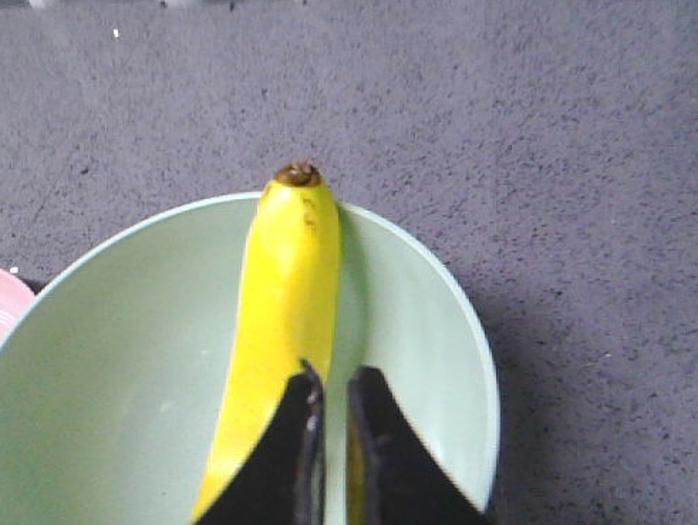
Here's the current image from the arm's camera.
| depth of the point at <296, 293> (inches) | 11 |
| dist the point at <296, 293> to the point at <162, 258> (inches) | 3 |
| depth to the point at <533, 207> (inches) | 15 |
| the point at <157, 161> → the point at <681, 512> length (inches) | 14 |
